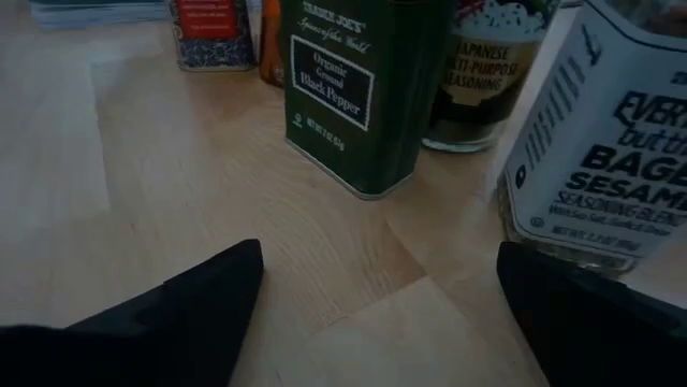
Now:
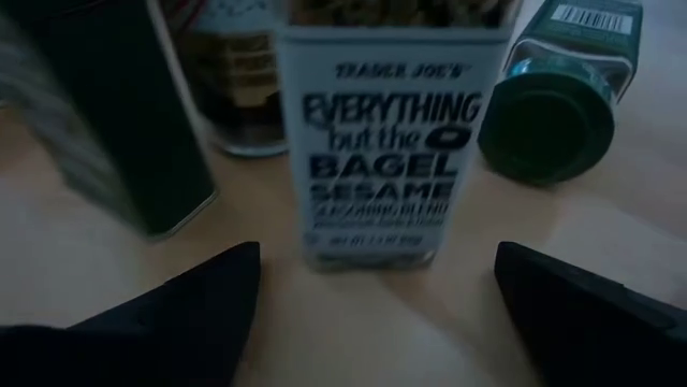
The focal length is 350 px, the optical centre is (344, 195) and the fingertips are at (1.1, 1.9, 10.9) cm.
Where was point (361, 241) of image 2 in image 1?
[581, 234]
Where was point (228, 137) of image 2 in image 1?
[428, 130]
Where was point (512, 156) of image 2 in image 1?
out of view
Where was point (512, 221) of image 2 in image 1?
out of view
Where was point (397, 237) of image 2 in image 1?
[617, 238]
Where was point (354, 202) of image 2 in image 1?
[602, 196]
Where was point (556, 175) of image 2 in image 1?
out of view
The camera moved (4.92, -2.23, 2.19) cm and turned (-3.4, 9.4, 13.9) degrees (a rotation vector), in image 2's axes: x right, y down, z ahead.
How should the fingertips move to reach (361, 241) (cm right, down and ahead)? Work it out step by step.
Same point in image 1: (581, 234)
Lens distortion: small
Without the rotation = (581, 234) rotated by (3.4, -9.4, -13.9) degrees = (505, 164)
Parallax in x = 505 − 361 = 144 px
Pixels from centre = 505 − 344 = 161 px
Depth = (focal length × move right − pixels from centre × move ahead) ÷ parallax = (350 × 4.92 − 161 × 2.19) ÷ 144 = (1722 − 352.59) ÷ 144 = 1369.41 ÷ 144 = 9.5 cm
Right of the camera = (x − centre x) × depth ÷ focal length = (361 − 344) × 9.5 ÷ 350 = 0.5 cm
Down from the camera = (y − centre y) × depth ÷ focal length = (241 − 195) × 9.5 ÷ 350 = 1.2 cm
From the fingertips = (right, down, depth) − fingertips = (0.5, 1.2, 9.5) − (1.1, 1.9, 10.9) = (-0.6, -0.7, -1.4) cm
Would the fingertips close on that exact spot? maybe
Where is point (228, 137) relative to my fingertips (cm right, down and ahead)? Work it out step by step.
Same point in image 1: (428, 130)
Lens distortion: small
Without the rotation = (428, 130) rotated by (3.4, -9.4, -13.9) degrees = (350, 99)
Parallax in x = 350 − 228 = 122 px
Pixels from centre = 350 − 344 = 6 px
Depth = (focal length × move right − pixels from centre × move ahead) ÷ parallax = (350 × 4.92 − 6 × 2.19) ÷ 122 = (1722 − 13.14) ÷ 122 = 1708.86 ÷ 122 = 14.0 cm
Right of the camera = (x − centre x) × depth ÷ focal length = (228 − 344) × 14.0 ÷ 350 = -4.6 cm
Down from the camera = (y − centre y) × depth ÷ focal length = (137 − 195) × 14.0 ÷ 350 = -2.3 cm
From the fingertips = (right, down, depth) − fingertips = (-4.6, -2.3, 14.0) − (1.1, 1.9, 10.9) = (-5.7, -4.2, 3.1) cm
Would the fingertips close on that exact spot? no
